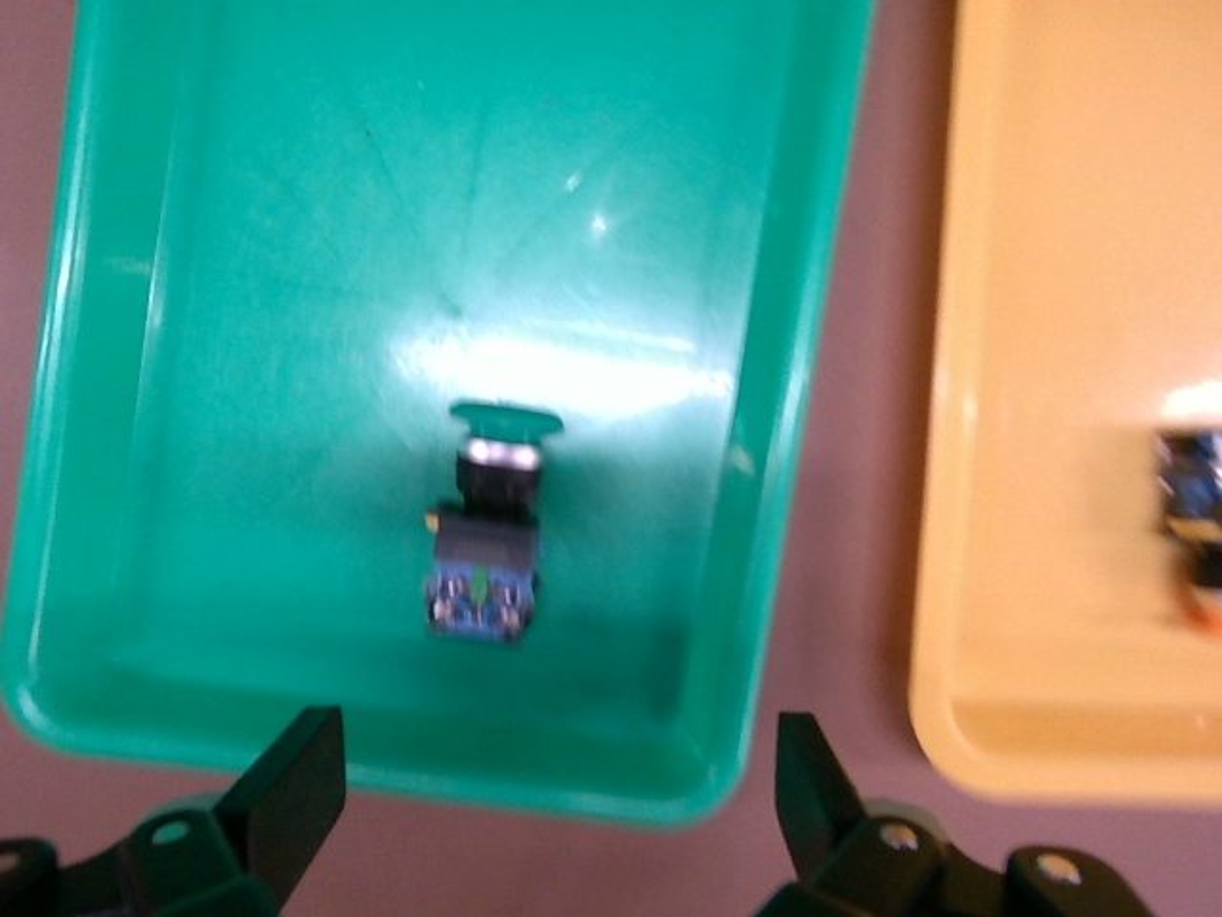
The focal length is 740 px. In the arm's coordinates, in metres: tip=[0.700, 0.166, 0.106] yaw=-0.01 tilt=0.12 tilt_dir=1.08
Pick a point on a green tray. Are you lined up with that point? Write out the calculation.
Green tray: at (346, 218)
Going straight down, the gripper lands at: (568, 618)
Offset right in the image ≈ -0.076 m
Offset up in the image ≈ 0.145 m
Image right, in the arm's axes = (cos(yaw), sin(yaw)) = (cos(-0.01), sin(-0.01)) = (1.000, -0.010)
Image up, in the arm's axes = (-sin(yaw), cos(yaw)) = (0.010, 1.000)
Move = offset right × image right + offset up × image up = -0.076 × (1.000, -0.010) + 0.145 × (0.010, 1.000) = (-0.075, 0.146) m
Target = tip + move = (0.700, 0.166) + (-0.075, 0.146) = (0.625, 0.312) m
Length of the move = √((-0.075)² + 0.146²) = 0.164 m
Lined up (within 0.02 m)? 0.164 ≥ 0.02, so no
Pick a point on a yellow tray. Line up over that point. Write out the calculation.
Yellow tray: at (1066, 682)
Going straight down, the gripper lands at: (568, 618)
Offset right in the image ≈ 0.194 m
Offset up in the image ≈ -0.031 m
Image right, in the arm's axes = (cos(yaw), sin(yaw)) = (cos(-0.01), sin(-0.01)) = (1.000, -0.010)
Image up, in the arm's axes = (-sin(yaw), cos(yaw)) = (0.010, 1.000)
Move = offset right × image right + offset up × image up = 0.194 × (1.000, -0.010) + (-0.031) × (0.010, 1.000) = (0.194, -0.033) m
Target = tip + move = (0.700, 0.166) + (0.194, -0.033) = (0.894, 0.133) m
Length of the move = √(0.194² + (-0.033)²) = 0.197 m
Already lined up (within 0.02 m)? 0.197 ≥ 0.02, so no
